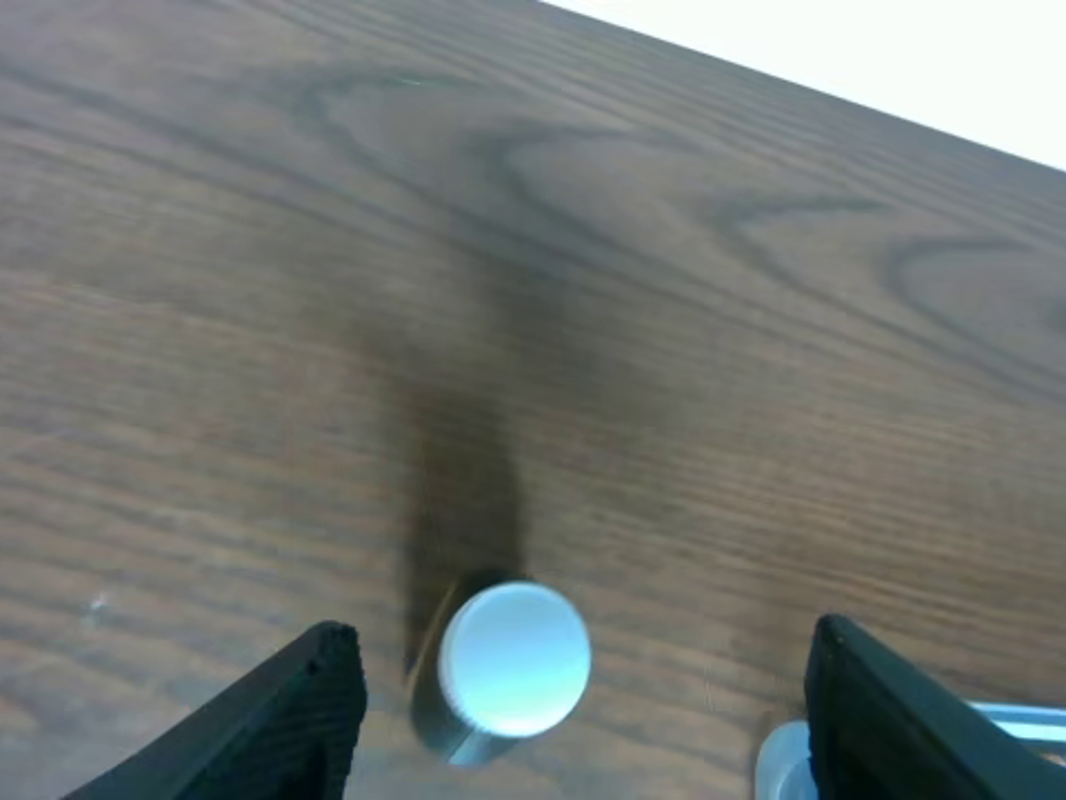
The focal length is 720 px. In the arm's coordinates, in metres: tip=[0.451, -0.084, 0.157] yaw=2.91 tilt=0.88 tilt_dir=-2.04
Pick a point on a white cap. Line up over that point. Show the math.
White cap: pixel (514, 652)
Going straight down, the gripper lands at: (489, 669)
Gap right in the image ≈ 0.004 m
Gap up in the image ≈ 0.003 m
Image right, in the arm's axes = (cos(yaw), sin(yaw)) = (cos(2.91), sin(2.91)) = (-0.973, 0.230)
Image up, in the arm's axes = (-sin(yaw), cos(yaw)) = (-0.230, -0.973)
Move = gap right × image right + gap up × image up = 0.004 × (-0.973, 0.230) + 0.003 × (-0.230, -0.973) = (-0.005, -0.002) m
Goal = tip + move = (0.451, -0.084) + (-0.005, -0.002) = (0.446, -0.086) m
Distance to move = √((-0.005)² + (-0.002)²) = 0.005 m
Lined up already (within 0.02 m)? 0.005 < 0.02, so yes
